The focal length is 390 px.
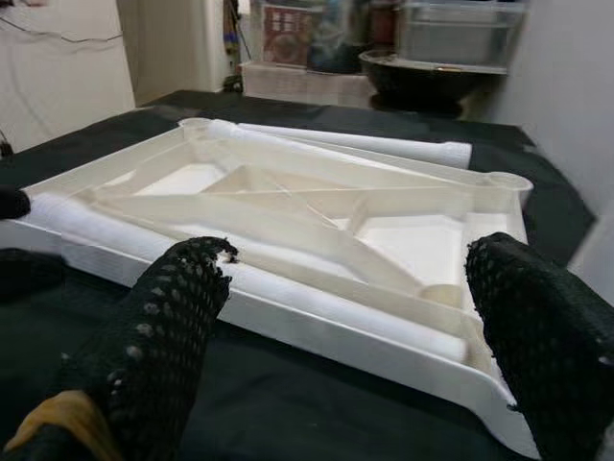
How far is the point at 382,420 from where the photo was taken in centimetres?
22.1

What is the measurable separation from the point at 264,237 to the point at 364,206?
12.6 centimetres

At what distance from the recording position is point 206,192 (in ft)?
1.330

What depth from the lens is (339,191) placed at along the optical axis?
0.423m

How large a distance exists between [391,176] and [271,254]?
0.217 m

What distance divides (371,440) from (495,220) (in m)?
0.282

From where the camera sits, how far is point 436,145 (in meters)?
0.541

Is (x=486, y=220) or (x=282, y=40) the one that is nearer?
(x=486, y=220)

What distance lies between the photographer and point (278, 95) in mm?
1194

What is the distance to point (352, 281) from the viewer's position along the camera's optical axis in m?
0.275

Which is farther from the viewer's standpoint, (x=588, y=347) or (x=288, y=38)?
(x=288, y=38)

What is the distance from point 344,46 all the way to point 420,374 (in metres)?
1.088

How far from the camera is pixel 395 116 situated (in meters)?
0.794

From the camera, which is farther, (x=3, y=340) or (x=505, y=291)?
(x=3, y=340)

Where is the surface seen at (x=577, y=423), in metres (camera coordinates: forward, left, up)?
(0.063, -0.044, -0.033)

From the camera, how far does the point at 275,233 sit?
356 millimetres

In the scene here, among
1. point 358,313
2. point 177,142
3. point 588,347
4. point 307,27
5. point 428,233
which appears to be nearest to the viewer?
point 588,347

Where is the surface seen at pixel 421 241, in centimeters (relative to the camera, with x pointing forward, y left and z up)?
(38.1, -11.2, -1.9)

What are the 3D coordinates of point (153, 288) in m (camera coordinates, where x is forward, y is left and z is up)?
(0.071, 0.028, -0.012)

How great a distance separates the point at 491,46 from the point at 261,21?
657 mm

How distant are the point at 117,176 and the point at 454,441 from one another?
1.390ft

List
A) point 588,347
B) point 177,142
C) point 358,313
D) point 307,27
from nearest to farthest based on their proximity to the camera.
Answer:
1. point 588,347
2. point 358,313
3. point 177,142
4. point 307,27

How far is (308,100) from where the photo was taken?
1.181 meters
